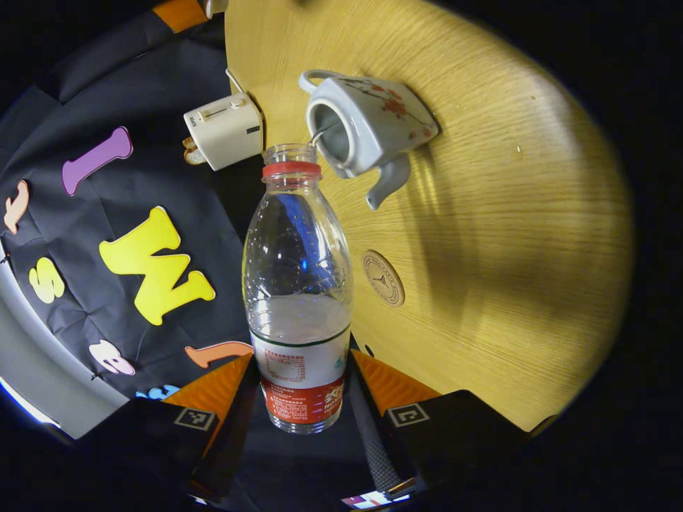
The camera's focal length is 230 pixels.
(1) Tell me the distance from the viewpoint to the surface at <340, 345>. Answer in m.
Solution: 0.110 m.
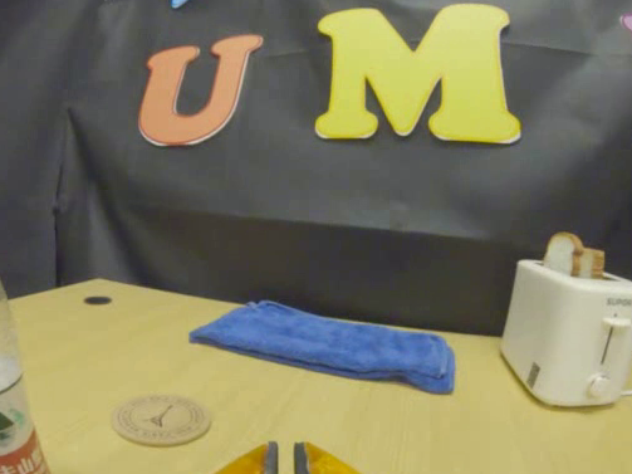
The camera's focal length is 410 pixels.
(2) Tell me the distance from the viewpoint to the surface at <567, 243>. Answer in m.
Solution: 0.451 m.
